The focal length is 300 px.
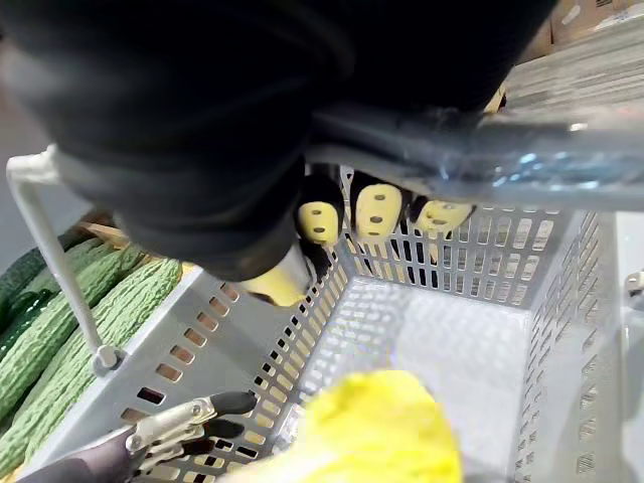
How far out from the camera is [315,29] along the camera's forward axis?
1.91 inches

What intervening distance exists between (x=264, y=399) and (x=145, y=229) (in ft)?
0.883

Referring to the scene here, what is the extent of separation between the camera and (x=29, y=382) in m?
0.411

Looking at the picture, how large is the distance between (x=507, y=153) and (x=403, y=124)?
0.78 inches

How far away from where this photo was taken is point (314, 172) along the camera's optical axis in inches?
3.49

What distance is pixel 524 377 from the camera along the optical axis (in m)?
0.273

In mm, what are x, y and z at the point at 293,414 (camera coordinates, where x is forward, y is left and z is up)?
(314, 22, -166)

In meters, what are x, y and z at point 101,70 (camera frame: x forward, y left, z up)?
(0.039, 0.027, 0.023)

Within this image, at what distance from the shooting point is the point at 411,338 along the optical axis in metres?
0.357

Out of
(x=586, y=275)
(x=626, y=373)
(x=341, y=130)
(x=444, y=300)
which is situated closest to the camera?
(x=341, y=130)

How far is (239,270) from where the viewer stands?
0.080 meters

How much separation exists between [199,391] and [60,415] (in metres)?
0.267

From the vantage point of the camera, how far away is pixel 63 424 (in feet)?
0.608

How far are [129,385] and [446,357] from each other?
0.297 m

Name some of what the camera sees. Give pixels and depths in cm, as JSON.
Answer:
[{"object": "metal handle", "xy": [522, 167], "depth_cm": 5.4}]

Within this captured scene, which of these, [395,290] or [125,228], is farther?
[395,290]

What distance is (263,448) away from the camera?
291mm

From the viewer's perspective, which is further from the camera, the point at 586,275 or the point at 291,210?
the point at 586,275
